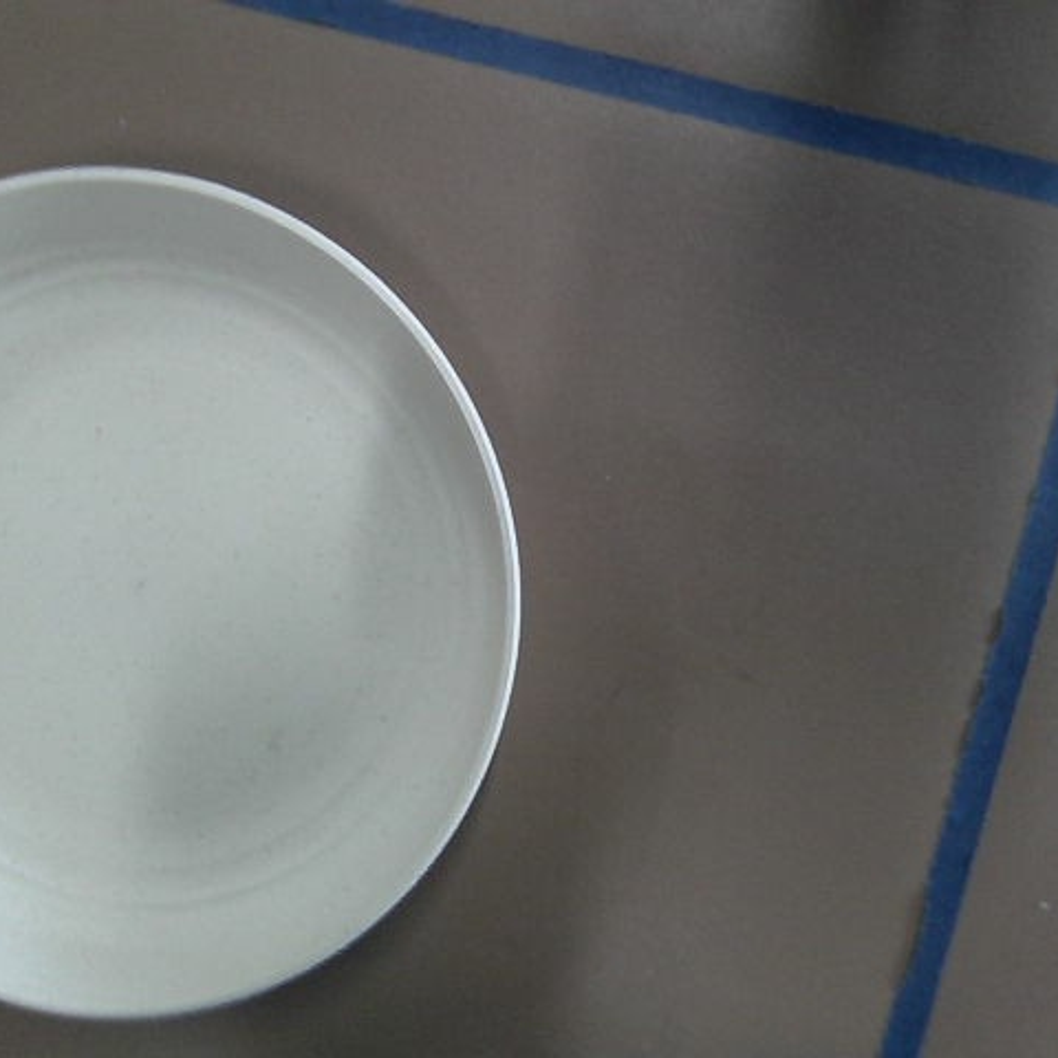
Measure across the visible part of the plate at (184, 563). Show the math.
Physical size ≈ 20.8 cm
Opposite edges: (184, 177), (184, 1010)
Apparent size = 1010 - 177 = 833 px
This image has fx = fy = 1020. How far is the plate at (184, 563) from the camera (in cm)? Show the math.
Depth = focal length * physical size / apparent size = 1020 * 20.8 / 833 = 25.5 cm
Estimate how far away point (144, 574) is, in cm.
26.8
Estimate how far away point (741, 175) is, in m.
0.258
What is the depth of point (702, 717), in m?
0.265
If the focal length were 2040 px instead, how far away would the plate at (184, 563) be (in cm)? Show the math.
Depth = focal length * physical size / apparent size = 2040 * 20.8 / 833 = 50.9 cm
